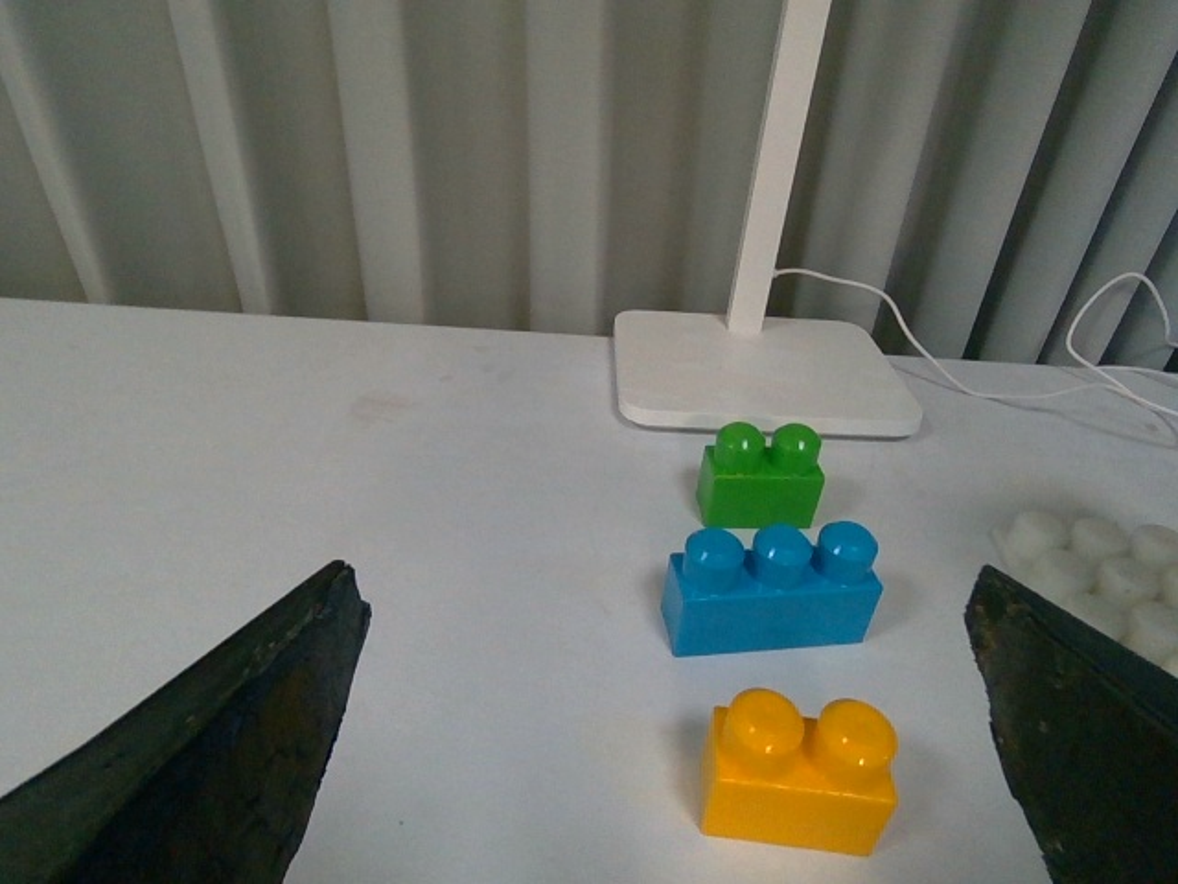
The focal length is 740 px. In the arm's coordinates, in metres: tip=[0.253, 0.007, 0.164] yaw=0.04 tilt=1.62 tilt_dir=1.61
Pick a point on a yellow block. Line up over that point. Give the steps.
Yellow block: pixel (796, 781)
Where the gripper would land: below the image
Gap right in the image: about 0.069 m
Gap up in the image: about 0.093 m
Image right, in the arm's axes = (cos(yaw), sin(yaw)) = (cos(0.04), sin(0.04)) = (0.999, 0.040)
Image up, in the arm's axes = (-sin(yaw), cos(yaw)) = (-0.040, 0.999)
Move = gap right * image right + gap up * image up = 0.069 * (0.999, 0.040) + 0.093 * (-0.040, 0.999) = (0.065, 0.096) m
New position = tip + move = (0.253, 0.007) + (0.065, 0.096) = (0.318, 0.103) m
Distance to move = sqrt(0.065^2 + 0.096^2) = 0.116 m
Lined up to begin with (within 0.02 m)? 0.116 >= 0.02, so no
